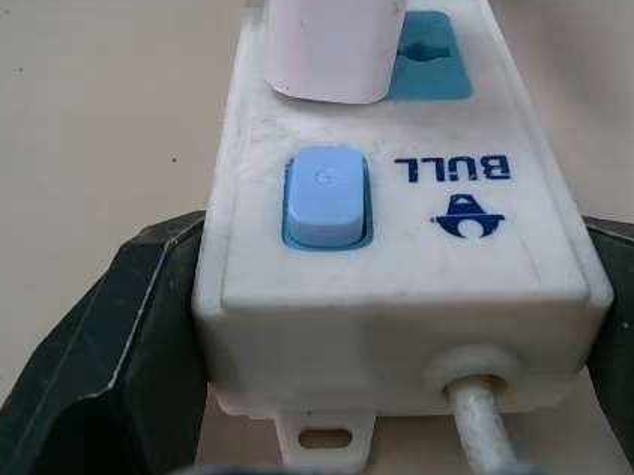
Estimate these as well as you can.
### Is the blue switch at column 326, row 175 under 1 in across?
Yes

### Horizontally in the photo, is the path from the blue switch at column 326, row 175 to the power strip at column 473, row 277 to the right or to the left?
Right

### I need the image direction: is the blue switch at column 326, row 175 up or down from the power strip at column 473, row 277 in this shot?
Up

